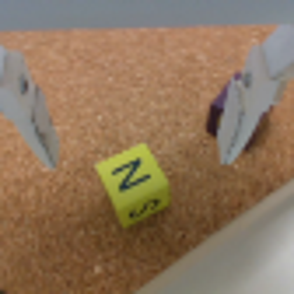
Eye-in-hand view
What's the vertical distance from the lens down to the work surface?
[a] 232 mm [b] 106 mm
a

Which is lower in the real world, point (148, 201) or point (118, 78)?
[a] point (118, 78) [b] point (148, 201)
a

